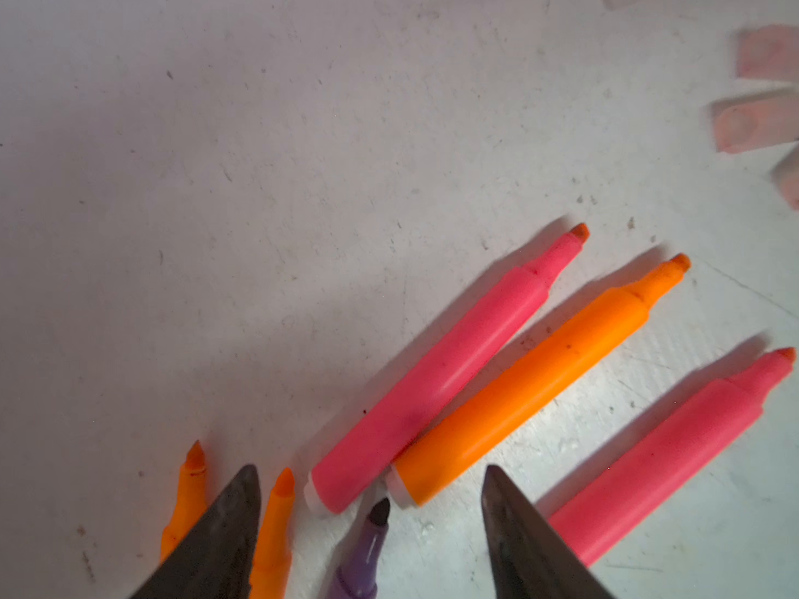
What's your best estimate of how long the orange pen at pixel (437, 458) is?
12 cm
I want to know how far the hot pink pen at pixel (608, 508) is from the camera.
12 cm
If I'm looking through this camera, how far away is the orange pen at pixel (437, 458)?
11 cm
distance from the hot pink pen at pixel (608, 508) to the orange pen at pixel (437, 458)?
6 cm
